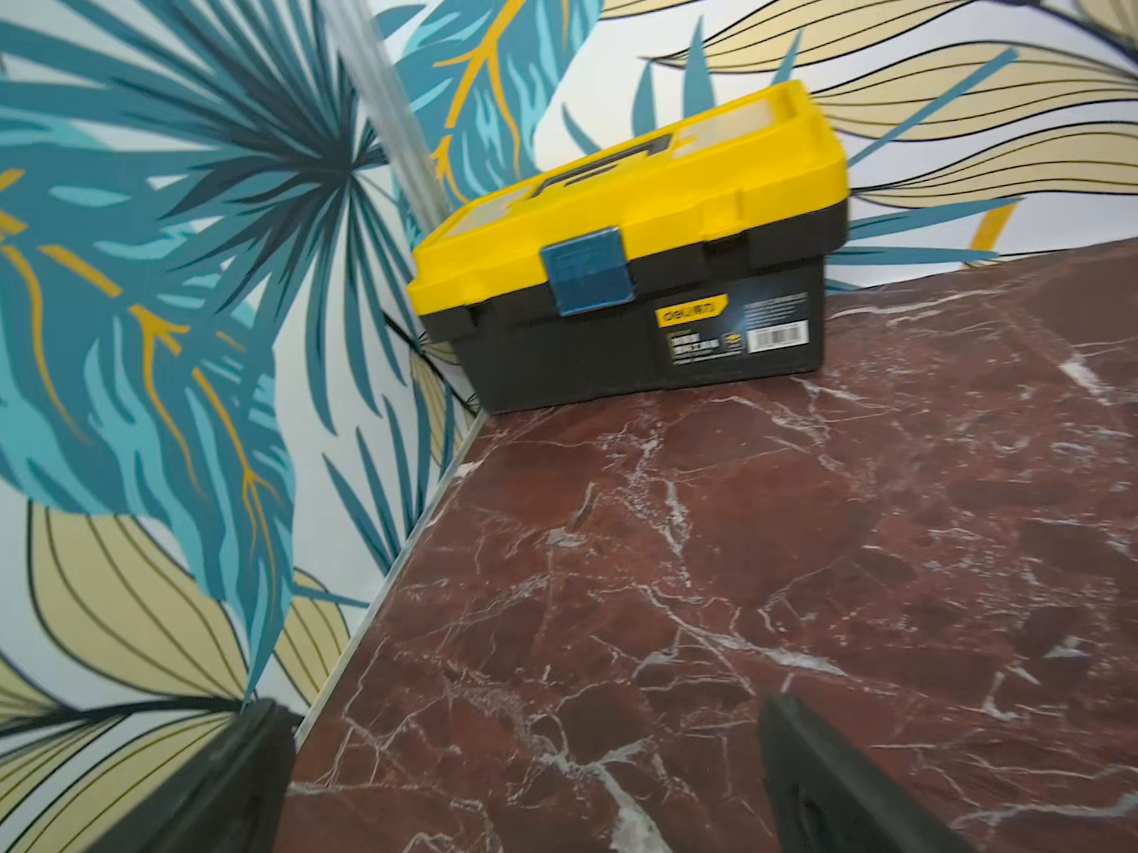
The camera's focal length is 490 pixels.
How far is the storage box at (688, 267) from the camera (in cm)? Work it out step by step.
True size ~ 32.9 cm
Endpoints: (459, 354), (845, 208)
Size in the image = sqrt((845 - 459)**2 + (354 - 208)**2) = 413 px
Distance = focal length * true size / size in the image = 490 * 32.9 / 413 = 39.0 cm
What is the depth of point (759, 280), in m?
0.369
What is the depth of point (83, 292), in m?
0.287
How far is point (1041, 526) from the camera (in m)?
0.255
